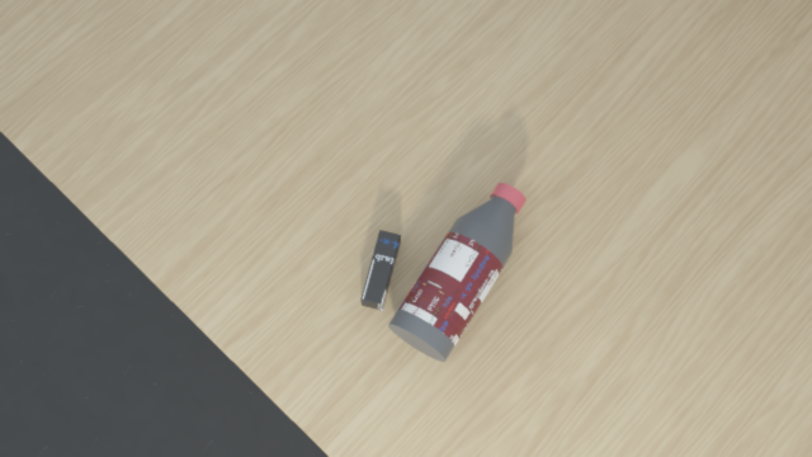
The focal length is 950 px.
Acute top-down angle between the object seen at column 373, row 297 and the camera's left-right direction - 76 deg
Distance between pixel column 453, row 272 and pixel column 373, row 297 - 7.7 cm
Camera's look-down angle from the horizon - 73 deg
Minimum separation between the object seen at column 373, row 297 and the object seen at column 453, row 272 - 1.5 cm
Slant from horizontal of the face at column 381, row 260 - 0 deg
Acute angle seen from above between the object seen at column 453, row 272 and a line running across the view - 58 deg
